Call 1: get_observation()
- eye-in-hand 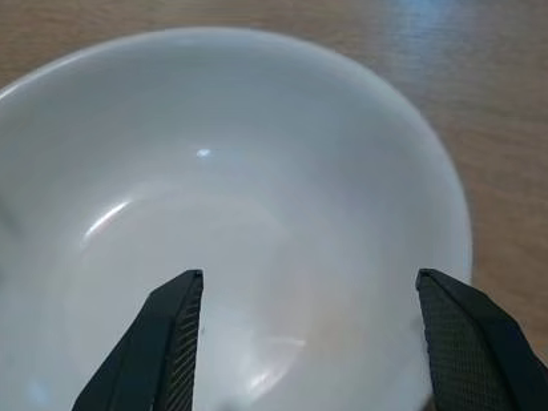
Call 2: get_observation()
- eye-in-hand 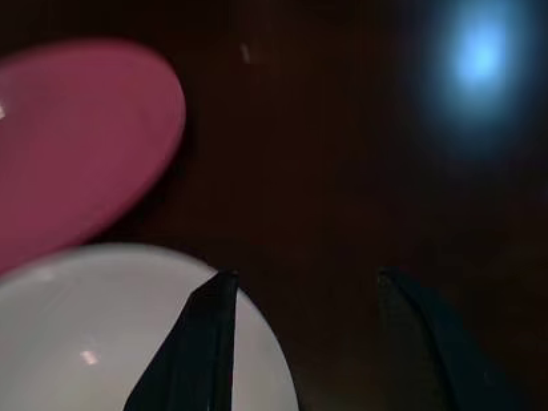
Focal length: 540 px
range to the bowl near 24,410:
20.6 cm.
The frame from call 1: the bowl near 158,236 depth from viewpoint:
18.5 cm.
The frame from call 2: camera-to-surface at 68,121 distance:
34.7 cm.
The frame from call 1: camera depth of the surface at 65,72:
17.8 cm.
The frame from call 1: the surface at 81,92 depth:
18.2 cm.
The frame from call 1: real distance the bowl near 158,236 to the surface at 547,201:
13.4 cm.
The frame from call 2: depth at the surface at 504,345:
20.3 cm.
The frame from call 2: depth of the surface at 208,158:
30.0 cm.
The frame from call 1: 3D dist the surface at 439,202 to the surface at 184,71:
9.9 cm.
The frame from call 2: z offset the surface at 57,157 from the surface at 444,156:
5.7 cm.
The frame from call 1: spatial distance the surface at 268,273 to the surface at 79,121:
8.4 cm.
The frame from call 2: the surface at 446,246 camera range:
23.5 cm.
